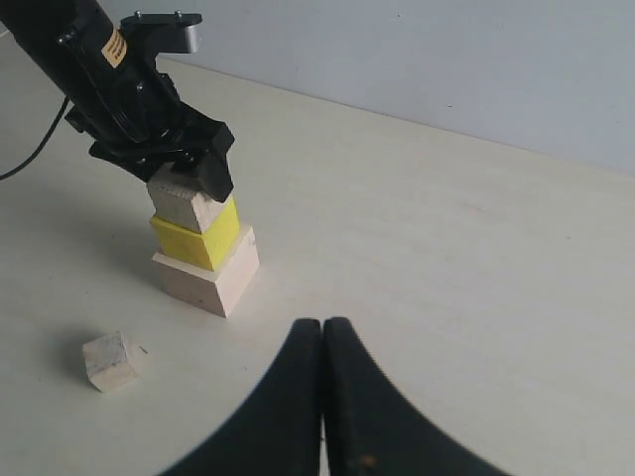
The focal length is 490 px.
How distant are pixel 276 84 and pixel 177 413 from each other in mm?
545

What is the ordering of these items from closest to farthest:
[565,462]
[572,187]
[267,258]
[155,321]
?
[565,462]
[155,321]
[267,258]
[572,187]

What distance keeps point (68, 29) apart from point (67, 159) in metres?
0.478

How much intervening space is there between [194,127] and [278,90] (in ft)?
1.496

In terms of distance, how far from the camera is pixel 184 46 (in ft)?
1.249

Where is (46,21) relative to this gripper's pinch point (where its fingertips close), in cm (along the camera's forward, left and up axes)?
(17.9, 16.5, 15.4)

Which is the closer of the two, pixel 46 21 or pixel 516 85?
pixel 46 21

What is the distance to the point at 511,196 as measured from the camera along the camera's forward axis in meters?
0.669

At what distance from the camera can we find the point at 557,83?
63.3cm

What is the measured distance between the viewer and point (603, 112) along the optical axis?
0.638 metres

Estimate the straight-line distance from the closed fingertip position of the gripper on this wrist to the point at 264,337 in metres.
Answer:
0.442

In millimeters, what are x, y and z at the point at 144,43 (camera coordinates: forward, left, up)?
(356, 124, 127)

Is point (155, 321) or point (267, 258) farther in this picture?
point (267, 258)

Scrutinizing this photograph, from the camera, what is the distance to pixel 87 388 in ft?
1.697

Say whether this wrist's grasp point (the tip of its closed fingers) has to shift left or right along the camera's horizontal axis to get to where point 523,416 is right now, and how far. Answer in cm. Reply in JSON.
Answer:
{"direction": "right", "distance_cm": 20.4}

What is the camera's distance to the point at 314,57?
758 millimetres

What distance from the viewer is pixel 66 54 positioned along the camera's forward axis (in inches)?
12.30

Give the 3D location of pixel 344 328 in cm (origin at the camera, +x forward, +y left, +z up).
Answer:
(11.0, -0.6, -2.5)

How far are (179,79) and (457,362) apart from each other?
643 millimetres

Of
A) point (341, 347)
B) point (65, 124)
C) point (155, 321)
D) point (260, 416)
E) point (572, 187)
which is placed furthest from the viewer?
point (65, 124)

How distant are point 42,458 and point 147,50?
1.308 ft

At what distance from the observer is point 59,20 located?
30.0cm

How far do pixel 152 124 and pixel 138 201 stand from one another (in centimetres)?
32.3

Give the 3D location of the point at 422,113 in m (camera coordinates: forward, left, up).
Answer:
(0.754, -0.163, 0.163)

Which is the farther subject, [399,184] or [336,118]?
[336,118]

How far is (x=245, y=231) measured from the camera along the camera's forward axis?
537 mm

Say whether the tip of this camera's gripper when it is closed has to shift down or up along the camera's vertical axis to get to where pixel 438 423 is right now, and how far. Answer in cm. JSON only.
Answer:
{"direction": "down", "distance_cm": 16.9}
